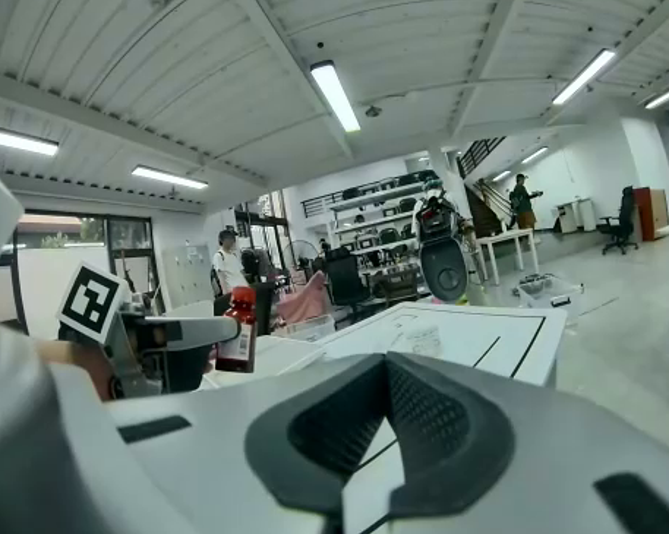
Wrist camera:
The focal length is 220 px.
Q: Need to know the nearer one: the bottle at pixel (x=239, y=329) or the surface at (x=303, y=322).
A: the bottle at pixel (x=239, y=329)
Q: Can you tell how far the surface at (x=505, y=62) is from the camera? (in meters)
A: 1.421 meters
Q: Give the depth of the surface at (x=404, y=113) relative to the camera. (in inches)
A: 105.2 inches
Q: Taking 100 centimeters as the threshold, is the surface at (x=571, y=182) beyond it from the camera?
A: yes
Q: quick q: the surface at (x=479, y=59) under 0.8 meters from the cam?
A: no
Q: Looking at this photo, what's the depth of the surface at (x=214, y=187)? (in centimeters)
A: 402.5 centimeters
